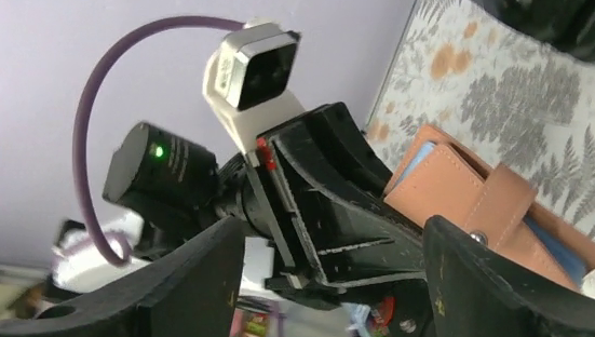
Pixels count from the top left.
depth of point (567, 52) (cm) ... 33.6
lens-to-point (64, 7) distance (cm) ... 65.9
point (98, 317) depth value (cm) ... 7.2
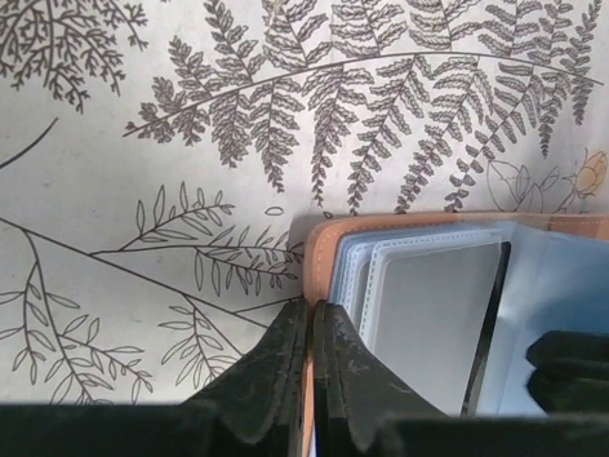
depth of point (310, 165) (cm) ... 14.1
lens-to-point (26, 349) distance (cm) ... 11.9
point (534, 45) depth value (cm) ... 16.9
